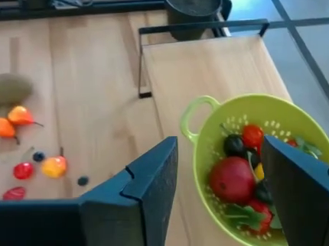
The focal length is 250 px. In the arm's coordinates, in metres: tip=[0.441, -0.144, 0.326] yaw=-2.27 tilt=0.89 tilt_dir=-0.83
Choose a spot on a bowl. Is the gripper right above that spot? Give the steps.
Bowl: at (210, 145)
Going straight down, the gripper lands at: (174, 223)
Offset right in the picture ≈ 0.025 m
Offset up in the picture ≈ 0.067 m
Picture right, in the arm's axes = (cos(yaw), sin(yaw)) = (cos(-2.27), sin(-2.27)) = (-0.644, -0.765)
Picture up, in the arm's axes = (-sin(yaw), cos(yaw)) = (0.765, -0.644)
Move = offset right × picture right + offset up × picture up = 0.025 × (-0.644, -0.765) + 0.067 × (0.765, -0.644) = (0.035, -0.062) m
New position = tip + move = (0.441, -0.144) + (0.035, -0.062) = (0.476, -0.206) m
Length of the move = √(0.035² + (-0.062)²) = 0.071 m
Lined up (within 0.02 m)? 0.071 ≥ 0.02, so no
